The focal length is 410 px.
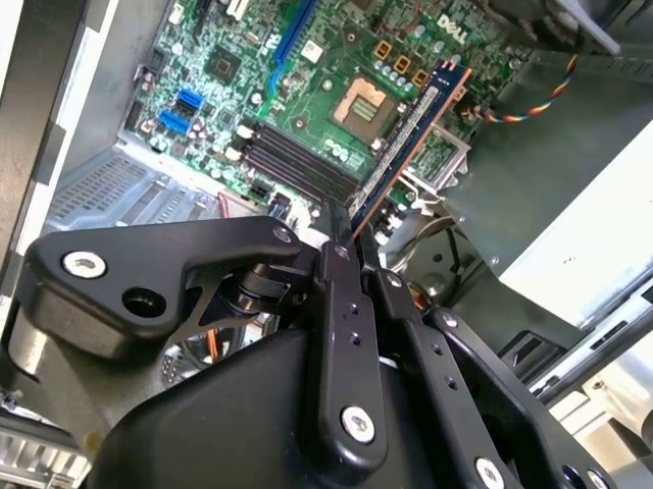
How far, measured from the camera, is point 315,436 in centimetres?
6.0

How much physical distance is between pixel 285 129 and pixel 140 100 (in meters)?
0.115

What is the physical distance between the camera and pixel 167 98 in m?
0.317

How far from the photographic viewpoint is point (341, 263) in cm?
11.4

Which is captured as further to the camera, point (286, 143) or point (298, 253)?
point (286, 143)

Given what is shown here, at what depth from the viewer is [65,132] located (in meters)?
0.181

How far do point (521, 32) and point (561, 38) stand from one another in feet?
0.134

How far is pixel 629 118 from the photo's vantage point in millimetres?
213

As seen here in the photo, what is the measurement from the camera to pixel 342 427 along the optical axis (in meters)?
0.061

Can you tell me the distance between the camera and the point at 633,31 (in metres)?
0.183

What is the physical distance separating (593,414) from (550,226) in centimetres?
43.1

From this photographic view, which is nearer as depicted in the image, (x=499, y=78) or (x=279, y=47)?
(x=279, y=47)

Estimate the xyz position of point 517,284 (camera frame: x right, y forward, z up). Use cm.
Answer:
(11.8, 24.5, -2.5)

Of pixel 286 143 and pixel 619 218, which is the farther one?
pixel 286 143

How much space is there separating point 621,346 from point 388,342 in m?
0.235

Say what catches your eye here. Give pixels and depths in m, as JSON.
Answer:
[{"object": "ram", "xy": [409, 132], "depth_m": 0.137}]

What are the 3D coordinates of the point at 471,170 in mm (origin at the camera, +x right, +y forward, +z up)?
(118, 325, 59)

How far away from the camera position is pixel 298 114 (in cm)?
32.8
